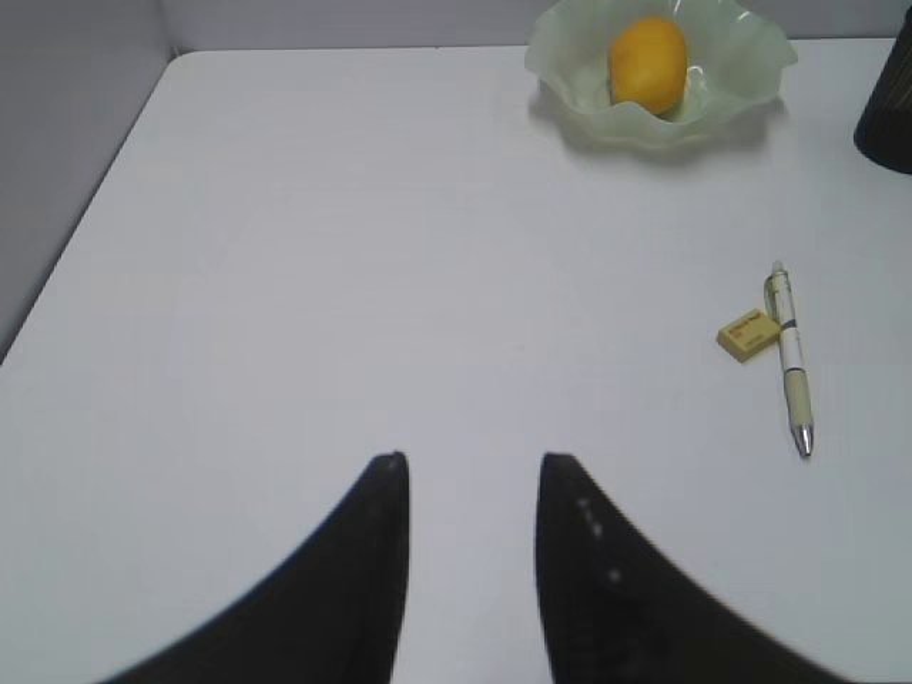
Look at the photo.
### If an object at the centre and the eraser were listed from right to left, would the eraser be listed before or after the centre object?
before

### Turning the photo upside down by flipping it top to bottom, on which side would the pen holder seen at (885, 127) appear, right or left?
right

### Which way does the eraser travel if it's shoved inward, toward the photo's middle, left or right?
left

